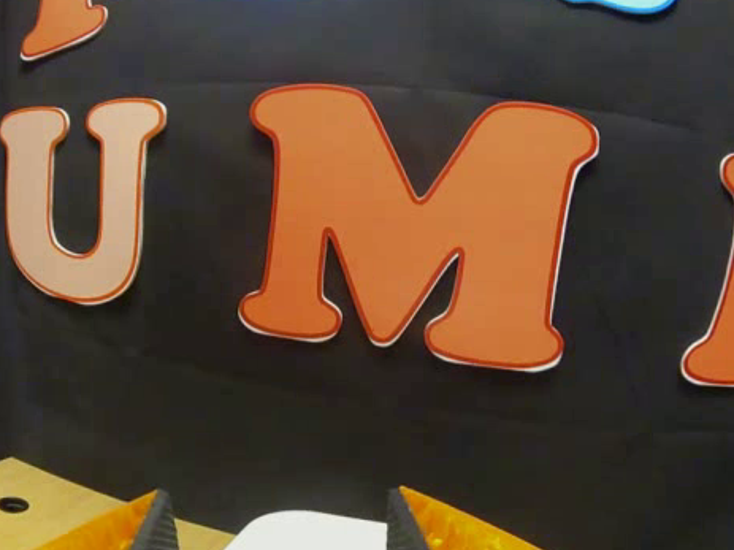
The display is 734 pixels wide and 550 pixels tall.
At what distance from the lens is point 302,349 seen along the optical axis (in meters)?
0.539

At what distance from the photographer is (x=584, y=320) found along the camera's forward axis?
487 mm

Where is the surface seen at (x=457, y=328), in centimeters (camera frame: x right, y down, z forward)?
(9.2, 6.0, 50.0)

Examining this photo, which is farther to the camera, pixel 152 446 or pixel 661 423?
pixel 152 446

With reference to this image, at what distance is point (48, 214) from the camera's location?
571mm

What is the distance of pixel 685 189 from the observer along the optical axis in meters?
0.443

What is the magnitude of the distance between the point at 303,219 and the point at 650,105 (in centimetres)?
39.1

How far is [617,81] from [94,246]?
64.0 centimetres

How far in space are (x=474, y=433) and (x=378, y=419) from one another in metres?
0.110

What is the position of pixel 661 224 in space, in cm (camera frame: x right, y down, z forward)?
(30.6, -5.8, 45.5)

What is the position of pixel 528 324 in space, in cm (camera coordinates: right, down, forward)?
(16.3, 5.4, 48.7)

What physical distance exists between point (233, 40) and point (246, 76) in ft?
0.187

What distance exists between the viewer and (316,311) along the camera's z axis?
52.2 centimetres

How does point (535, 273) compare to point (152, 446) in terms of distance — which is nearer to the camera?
point (535, 273)

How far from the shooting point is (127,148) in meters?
0.530

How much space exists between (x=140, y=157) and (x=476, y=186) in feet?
1.223

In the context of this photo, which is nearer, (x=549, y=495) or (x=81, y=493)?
(x=549, y=495)

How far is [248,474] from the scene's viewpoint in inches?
23.37

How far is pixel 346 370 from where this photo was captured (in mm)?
536

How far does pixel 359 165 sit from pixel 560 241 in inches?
8.40

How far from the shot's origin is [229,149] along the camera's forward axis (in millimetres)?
511
